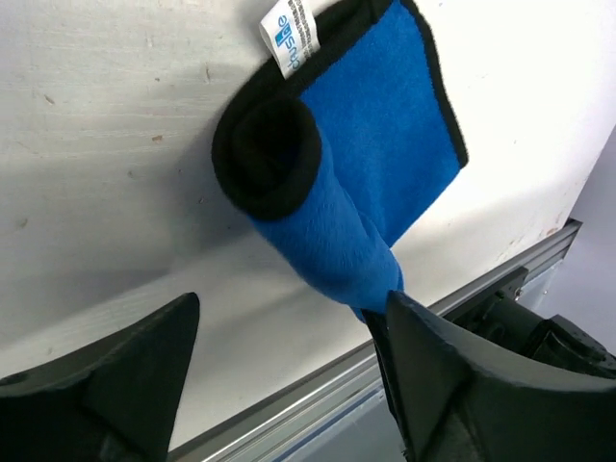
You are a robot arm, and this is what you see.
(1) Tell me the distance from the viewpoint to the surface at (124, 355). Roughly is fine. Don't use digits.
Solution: nine centimetres
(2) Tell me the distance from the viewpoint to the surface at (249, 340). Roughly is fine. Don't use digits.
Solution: twenty-two centimetres
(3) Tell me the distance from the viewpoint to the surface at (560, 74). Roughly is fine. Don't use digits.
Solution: thirty-two centimetres
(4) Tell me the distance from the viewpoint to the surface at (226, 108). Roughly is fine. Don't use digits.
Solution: fourteen centimetres
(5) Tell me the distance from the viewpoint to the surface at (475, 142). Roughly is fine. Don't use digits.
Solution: twenty-eight centimetres
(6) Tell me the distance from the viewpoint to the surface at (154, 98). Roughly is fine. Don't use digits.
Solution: thirteen centimetres
